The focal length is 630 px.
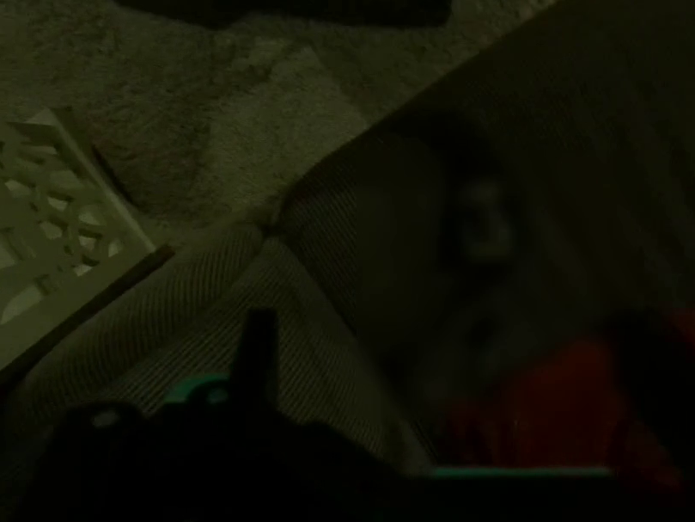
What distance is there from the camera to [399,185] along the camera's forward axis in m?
0.645

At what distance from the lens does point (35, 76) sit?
40.58 inches

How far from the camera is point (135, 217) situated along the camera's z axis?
40.15 inches

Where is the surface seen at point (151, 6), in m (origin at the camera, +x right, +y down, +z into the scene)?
(-0.320, -0.415, 1.016)

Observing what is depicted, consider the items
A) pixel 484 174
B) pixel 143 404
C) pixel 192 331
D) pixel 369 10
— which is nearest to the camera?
pixel 143 404

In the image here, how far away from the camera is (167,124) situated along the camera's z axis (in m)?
1.060

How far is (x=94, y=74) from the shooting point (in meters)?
1.036

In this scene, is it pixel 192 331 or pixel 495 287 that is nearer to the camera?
pixel 192 331

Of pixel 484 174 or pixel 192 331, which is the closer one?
pixel 192 331

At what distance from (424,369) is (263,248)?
22.2 cm

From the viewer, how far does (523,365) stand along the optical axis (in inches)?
27.01

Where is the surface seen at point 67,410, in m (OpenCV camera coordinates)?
(-0.206, 0.110, 0.459)

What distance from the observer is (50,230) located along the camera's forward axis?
2.349 feet

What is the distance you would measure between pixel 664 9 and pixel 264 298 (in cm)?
47.9

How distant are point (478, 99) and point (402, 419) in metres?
0.357

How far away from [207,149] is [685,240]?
2.429 ft

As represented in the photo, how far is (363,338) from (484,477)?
0.595 m

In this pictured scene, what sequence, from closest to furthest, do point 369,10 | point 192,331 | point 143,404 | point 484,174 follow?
point 143,404
point 192,331
point 484,174
point 369,10

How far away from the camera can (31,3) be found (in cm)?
100.5

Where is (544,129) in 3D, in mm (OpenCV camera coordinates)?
(193, -130, 626)

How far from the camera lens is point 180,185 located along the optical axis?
3.555 ft

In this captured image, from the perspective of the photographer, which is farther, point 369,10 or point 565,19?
point 369,10

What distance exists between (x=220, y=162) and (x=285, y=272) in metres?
0.474
